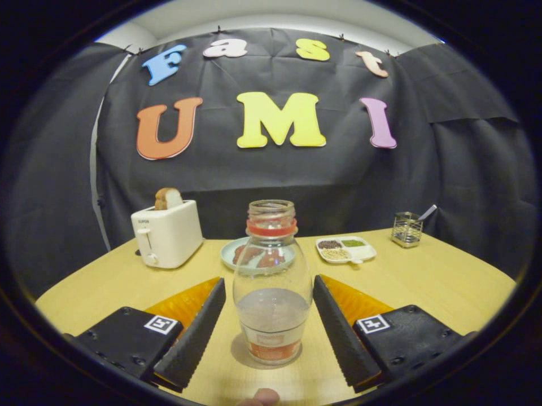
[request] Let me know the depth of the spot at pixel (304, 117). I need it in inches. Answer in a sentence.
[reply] It's roughly 26.5 inches from the lens.
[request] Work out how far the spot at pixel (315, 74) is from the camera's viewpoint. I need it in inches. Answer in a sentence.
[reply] The spot at pixel (315, 74) sits about 26.0 inches away.
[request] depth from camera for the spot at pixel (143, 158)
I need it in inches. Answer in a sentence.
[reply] The spot at pixel (143, 158) sits about 24.3 inches away.
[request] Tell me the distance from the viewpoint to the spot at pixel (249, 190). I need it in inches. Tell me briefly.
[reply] Somewhere near 26.2 inches.
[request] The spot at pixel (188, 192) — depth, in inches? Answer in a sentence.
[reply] It's 25.5 inches away.
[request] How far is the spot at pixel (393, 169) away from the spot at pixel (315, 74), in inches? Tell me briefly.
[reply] About 25.3 inches.
